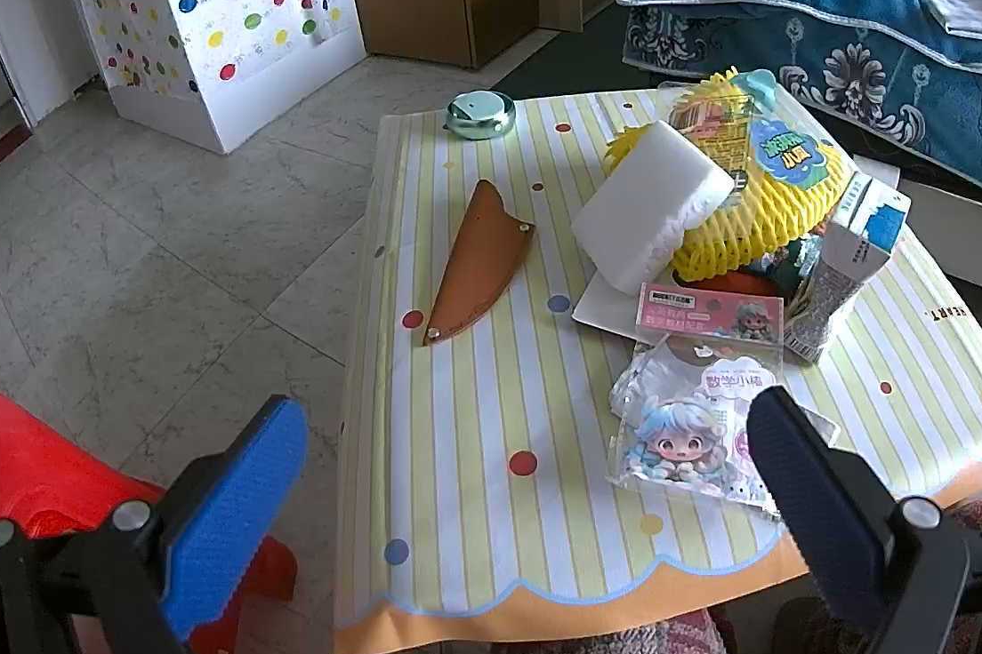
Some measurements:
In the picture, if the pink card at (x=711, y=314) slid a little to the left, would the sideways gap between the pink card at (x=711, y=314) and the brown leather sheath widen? no
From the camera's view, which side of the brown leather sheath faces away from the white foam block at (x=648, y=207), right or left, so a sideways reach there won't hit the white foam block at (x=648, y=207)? left
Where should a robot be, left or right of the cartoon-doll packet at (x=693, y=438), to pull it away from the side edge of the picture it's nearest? left
